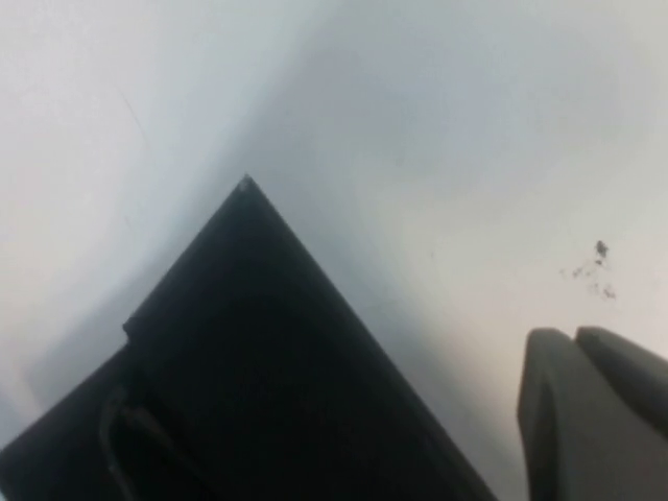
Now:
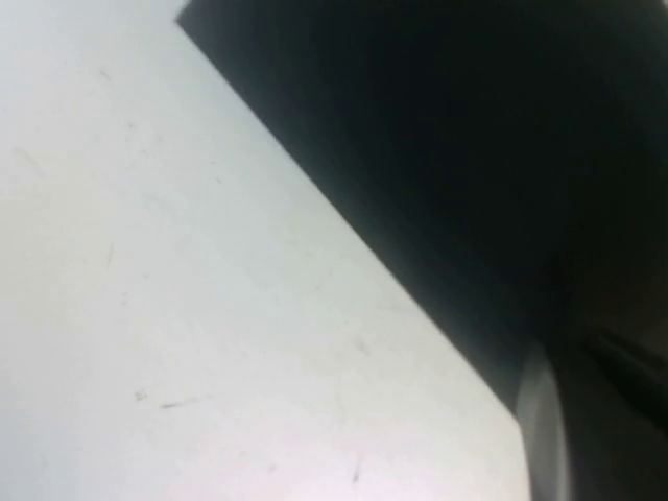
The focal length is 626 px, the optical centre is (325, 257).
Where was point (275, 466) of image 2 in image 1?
out of view
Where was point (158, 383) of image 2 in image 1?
out of view
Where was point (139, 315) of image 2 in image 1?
out of view
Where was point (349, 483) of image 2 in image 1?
out of view
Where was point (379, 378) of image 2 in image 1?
out of view
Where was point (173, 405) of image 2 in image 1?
out of view
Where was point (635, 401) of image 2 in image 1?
on the gripper
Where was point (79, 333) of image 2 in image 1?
out of view
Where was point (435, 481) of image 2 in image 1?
out of view
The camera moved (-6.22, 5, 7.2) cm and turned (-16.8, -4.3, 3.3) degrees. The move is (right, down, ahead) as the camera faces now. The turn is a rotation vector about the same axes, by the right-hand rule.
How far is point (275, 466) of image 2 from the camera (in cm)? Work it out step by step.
Same point in image 1: out of view, so can't triangulate
Estimated depth ≈ 20.9 cm
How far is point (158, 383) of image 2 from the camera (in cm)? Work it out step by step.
Same point in image 1: out of view, so can't triangulate
Estimated depth ≈ 21.5 cm
